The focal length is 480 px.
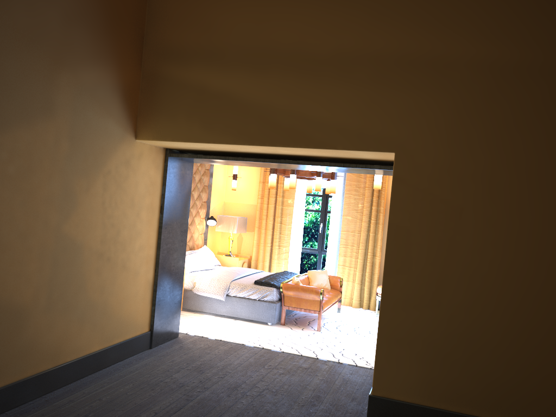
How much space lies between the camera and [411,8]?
3909mm

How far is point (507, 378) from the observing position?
3666 millimetres

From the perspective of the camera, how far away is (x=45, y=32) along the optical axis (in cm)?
355

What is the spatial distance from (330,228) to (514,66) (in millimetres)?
5447

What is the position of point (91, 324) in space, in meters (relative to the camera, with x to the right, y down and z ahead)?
(-1.68, 0.96, 4.35)

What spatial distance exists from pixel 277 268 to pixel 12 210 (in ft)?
20.0

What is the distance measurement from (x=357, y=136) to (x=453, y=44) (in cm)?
103

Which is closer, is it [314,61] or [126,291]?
[314,61]

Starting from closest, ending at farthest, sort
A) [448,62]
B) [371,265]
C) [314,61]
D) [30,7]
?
[30,7]
[448,62]
[314,61]
[371,265]

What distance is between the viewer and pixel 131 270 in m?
4.85

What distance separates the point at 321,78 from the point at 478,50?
125 cm

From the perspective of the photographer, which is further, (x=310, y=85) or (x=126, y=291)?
(x=126, y=291)

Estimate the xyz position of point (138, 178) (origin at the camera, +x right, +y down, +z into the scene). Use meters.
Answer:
(-1.39, -0.40, 4.82)

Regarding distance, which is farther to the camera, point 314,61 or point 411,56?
point 314,61

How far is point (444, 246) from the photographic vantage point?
381cm

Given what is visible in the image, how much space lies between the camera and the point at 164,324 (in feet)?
18.0

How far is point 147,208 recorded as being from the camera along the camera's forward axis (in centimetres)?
502

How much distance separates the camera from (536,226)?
361 centimetres

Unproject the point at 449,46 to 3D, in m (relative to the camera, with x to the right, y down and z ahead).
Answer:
(1.36, -1.36, 3.81)

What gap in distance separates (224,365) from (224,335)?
109 centimetres

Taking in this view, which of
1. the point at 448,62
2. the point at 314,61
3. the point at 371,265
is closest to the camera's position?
the point at 448,62

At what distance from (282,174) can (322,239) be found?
98.7 inches

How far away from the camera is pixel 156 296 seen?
17.3ft
